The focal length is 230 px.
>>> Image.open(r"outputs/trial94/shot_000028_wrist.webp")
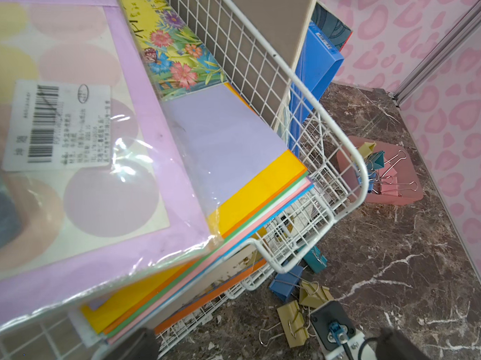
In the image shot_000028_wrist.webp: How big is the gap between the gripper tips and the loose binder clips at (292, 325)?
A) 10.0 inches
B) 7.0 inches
A
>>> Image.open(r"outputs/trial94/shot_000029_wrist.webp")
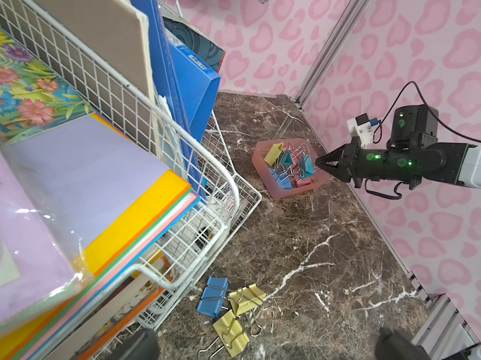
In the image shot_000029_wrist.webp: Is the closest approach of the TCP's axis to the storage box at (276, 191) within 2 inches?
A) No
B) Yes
A
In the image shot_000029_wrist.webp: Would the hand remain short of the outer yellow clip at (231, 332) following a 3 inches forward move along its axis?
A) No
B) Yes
B
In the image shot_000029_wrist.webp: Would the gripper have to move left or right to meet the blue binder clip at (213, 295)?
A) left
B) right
A
